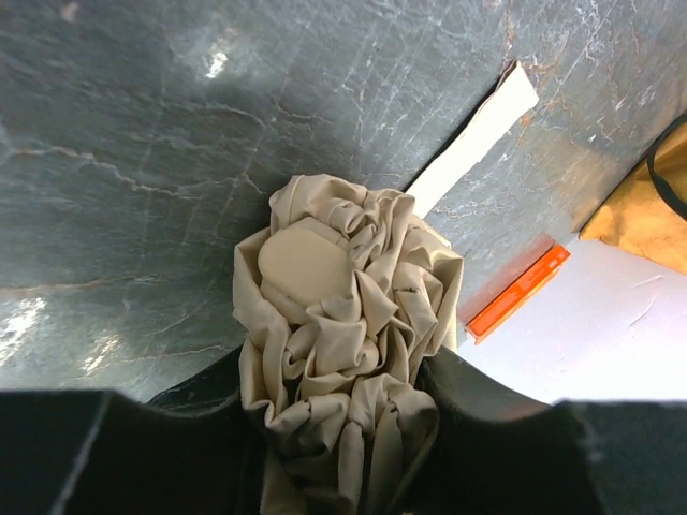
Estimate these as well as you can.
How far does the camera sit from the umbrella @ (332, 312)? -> 8.7 centimetres.
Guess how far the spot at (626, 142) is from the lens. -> 37.2 centimetres.
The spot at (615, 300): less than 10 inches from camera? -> No.
